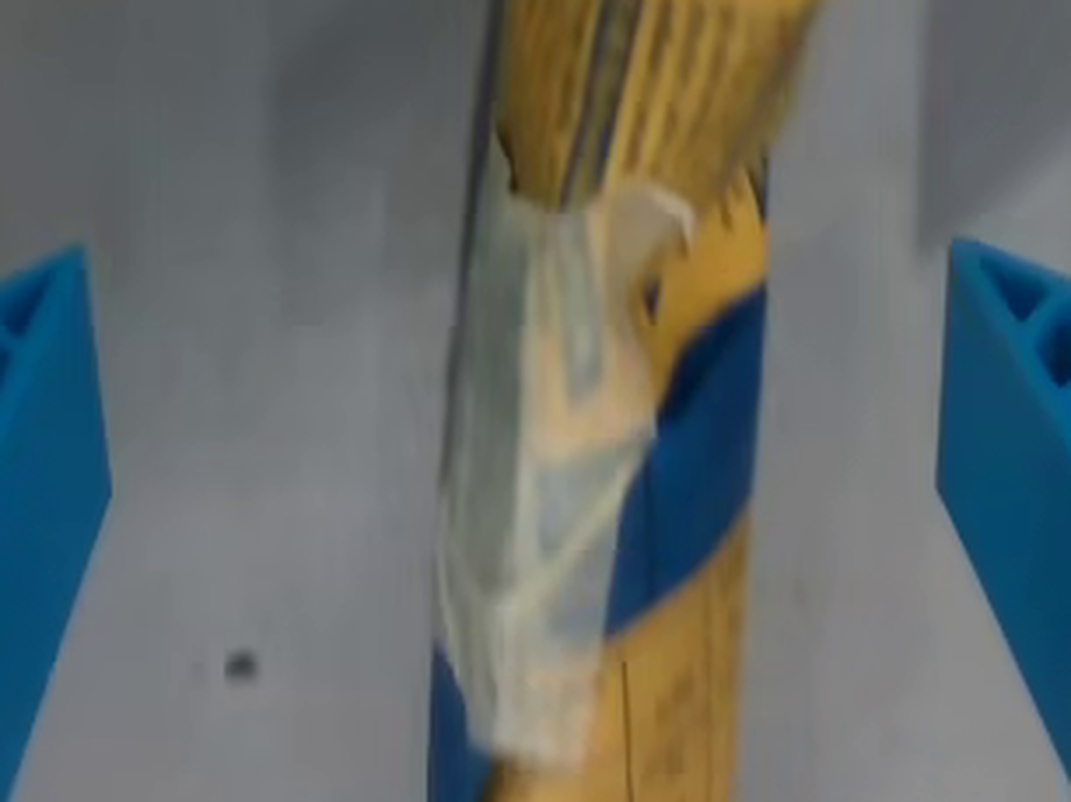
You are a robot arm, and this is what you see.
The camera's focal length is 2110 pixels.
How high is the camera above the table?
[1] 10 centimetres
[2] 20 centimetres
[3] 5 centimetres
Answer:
[2] 20 centimetres
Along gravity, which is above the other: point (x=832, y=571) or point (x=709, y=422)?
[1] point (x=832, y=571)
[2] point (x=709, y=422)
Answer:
[2] point (x=709, y=422)
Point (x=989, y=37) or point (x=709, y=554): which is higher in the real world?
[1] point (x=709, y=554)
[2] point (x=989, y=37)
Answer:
[1] point (x=709, y=554)
